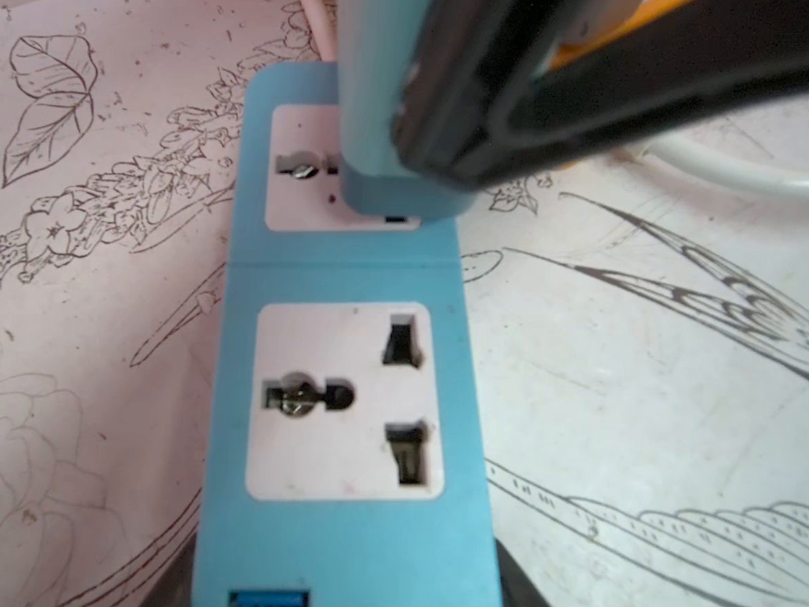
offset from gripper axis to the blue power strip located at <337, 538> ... left 0.2 cm / up 2.6 cm
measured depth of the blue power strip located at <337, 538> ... 7.0 cm
